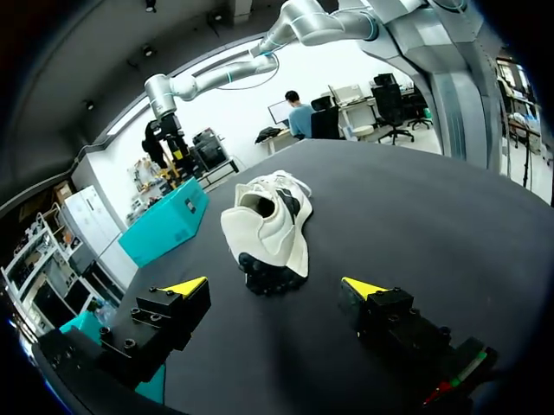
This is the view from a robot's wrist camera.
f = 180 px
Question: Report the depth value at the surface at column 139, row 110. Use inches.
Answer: approximately 86.0 inches

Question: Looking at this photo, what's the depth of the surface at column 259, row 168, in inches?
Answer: approximately 36.9 inches

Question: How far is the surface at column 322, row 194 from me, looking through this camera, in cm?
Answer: approximately 39.2 centimetres

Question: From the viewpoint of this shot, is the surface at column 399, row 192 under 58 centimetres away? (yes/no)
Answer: yes

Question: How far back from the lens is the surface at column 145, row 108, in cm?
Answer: approximately 237.3 centimetres

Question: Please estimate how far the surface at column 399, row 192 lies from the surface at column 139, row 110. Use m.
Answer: approximately 3.691 metres

